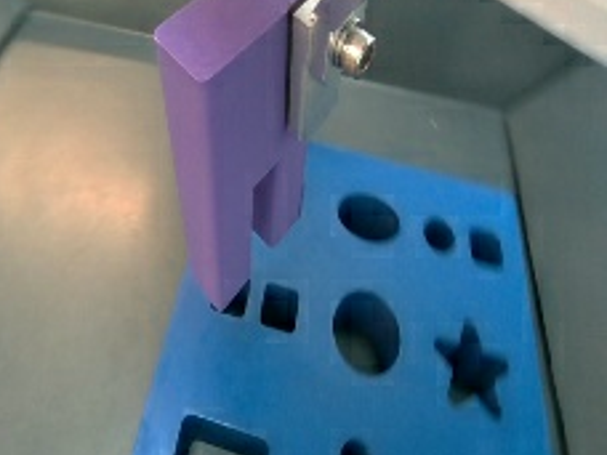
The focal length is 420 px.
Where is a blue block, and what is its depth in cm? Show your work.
Location: (403, 376)
Endpoints: (171, 329), (533, 329)
Apparent span = 533 - 171 = 362 px
Real span: about 23.4 cm
Depth = focal length * real span / apparent span = 420 * 23.4 / 362 = 27.1 cm
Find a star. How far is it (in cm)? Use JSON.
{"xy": [472, 371], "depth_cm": 26.9}
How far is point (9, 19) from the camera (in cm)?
46.5
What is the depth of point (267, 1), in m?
0.128
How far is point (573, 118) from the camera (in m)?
0.344
